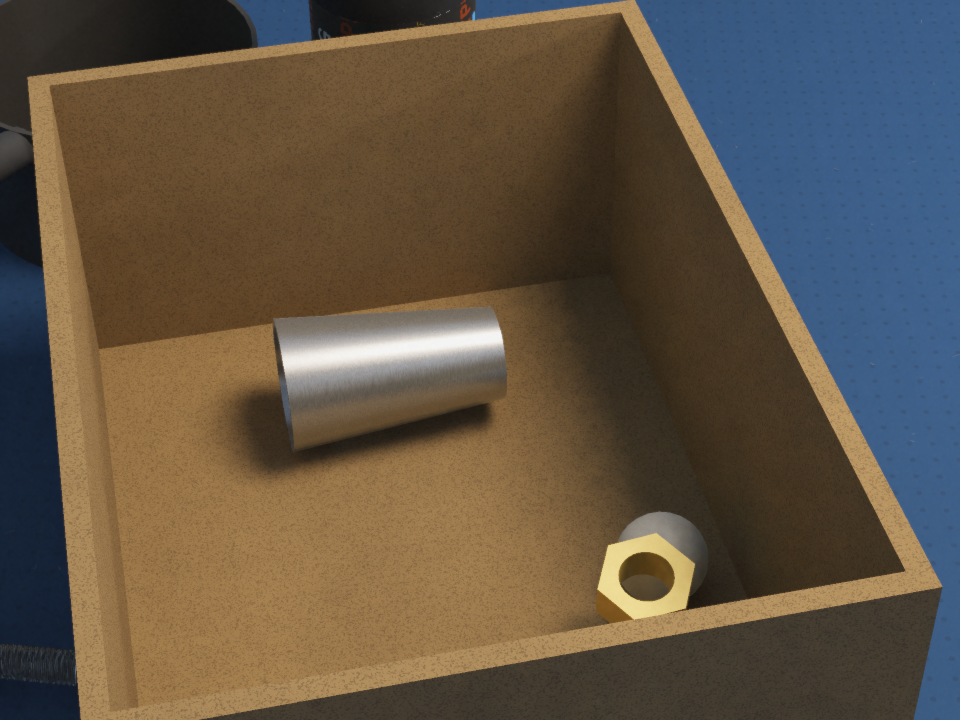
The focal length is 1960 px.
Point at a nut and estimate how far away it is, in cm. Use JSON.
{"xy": [641, 562], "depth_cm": 86.4}
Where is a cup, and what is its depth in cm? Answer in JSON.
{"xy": [384, 369], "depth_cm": 94.9}
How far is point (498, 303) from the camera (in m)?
1.067
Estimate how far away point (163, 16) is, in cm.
116.6
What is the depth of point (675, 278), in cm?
94.8
